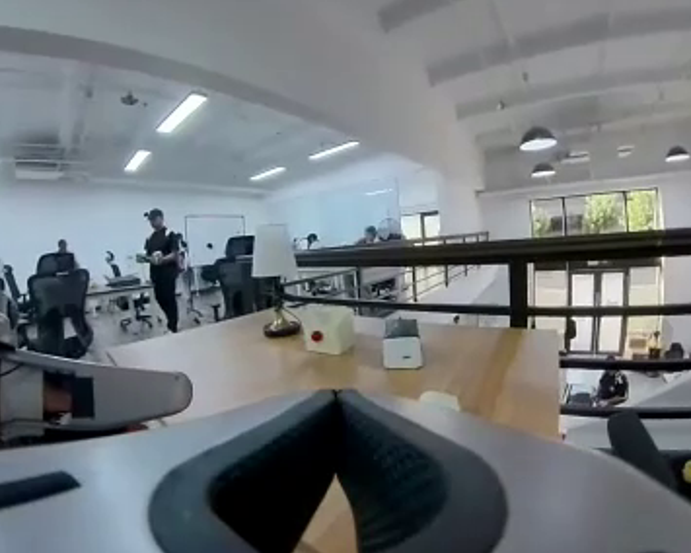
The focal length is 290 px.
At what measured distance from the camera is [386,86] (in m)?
3.155

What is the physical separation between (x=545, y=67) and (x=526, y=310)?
4.512m

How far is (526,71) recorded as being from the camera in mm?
3378

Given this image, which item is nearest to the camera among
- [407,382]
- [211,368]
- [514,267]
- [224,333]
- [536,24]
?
[407,382]

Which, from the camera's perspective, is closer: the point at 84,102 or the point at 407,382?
the point at 407,382

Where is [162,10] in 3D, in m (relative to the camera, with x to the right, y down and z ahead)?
(-1.097, -1.587, 1.173)

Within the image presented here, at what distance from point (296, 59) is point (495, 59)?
3091mm

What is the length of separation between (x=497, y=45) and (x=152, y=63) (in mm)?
4231

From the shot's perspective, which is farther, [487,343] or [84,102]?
[84,102]

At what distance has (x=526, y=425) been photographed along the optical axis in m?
0.410

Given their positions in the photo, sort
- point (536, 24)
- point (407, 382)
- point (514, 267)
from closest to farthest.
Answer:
point (407, 382), point (514, 267), point (536, 24)

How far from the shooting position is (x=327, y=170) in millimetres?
5793

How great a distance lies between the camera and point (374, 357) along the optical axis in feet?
2.516

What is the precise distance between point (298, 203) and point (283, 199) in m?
0.386

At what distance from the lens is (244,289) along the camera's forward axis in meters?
2.021

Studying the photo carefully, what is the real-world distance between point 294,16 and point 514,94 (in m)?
3.847

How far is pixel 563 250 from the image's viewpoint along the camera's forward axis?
0.795m

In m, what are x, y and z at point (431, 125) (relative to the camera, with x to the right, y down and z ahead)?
(1.355, -2.324, 4.140)

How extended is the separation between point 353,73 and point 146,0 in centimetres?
208.7

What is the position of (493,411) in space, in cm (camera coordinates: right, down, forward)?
(25.5, 23.6, 46.3)

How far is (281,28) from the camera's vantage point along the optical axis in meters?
1.894

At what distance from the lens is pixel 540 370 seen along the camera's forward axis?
0.566m

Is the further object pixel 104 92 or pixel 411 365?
pixel 104 92
